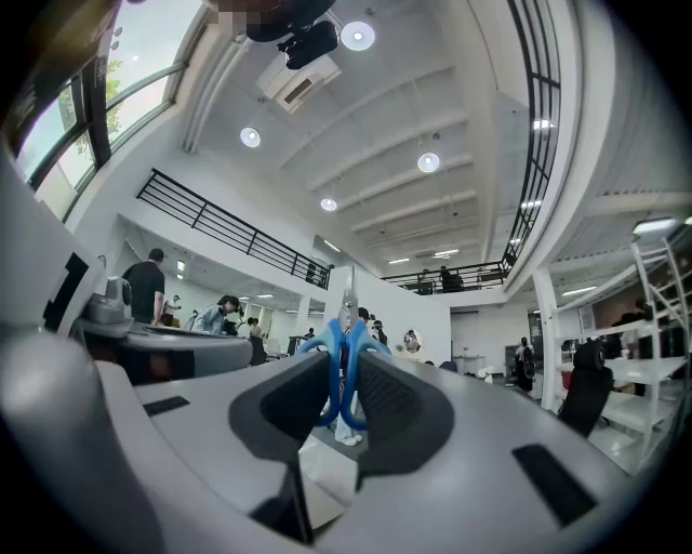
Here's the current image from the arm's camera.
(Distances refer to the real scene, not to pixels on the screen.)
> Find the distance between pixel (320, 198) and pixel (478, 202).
570.9 cm.
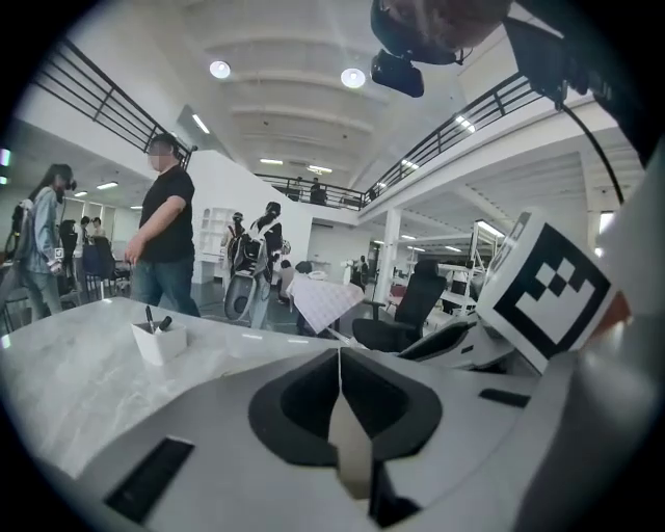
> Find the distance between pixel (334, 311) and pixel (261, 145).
769.2 cm.
